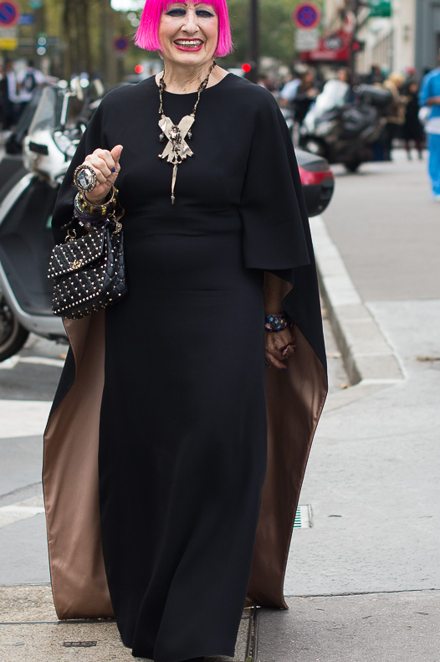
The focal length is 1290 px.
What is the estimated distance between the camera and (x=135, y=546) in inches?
141

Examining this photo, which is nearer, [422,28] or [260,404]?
[260,404]

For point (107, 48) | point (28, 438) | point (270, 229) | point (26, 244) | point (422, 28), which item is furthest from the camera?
point (107, 48)

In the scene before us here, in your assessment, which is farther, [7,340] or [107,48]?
[107,48]

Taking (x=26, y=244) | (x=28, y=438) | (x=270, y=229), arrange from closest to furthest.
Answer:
(x=270, y=229)
(x=28, y=438)
(x=26, y=244)

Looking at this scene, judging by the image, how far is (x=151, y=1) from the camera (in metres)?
3.46

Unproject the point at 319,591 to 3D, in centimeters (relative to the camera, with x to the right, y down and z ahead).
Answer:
(31, 80, 403)

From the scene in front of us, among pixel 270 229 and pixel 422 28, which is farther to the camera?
pixel 422 28

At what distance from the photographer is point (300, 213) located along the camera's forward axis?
350 cm

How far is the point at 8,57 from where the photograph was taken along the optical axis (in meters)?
41.3

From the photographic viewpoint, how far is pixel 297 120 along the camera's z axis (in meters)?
23.7

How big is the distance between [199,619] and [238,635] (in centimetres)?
36

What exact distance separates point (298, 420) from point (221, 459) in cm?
41

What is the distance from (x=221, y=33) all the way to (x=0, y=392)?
13.6 ft

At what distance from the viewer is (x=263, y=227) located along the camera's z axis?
345 cm

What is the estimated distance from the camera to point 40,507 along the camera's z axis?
5.09 meters

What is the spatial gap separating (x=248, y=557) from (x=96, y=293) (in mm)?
804

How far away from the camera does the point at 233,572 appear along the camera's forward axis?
11.2 ft

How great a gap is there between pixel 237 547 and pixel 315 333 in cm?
65

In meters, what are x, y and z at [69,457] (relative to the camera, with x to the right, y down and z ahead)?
(-0.43, 0.36, 3.73)

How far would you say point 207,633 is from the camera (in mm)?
3362

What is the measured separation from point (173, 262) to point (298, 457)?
727mm

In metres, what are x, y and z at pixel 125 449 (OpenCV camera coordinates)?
(-0.26, 0.32, 3.57)
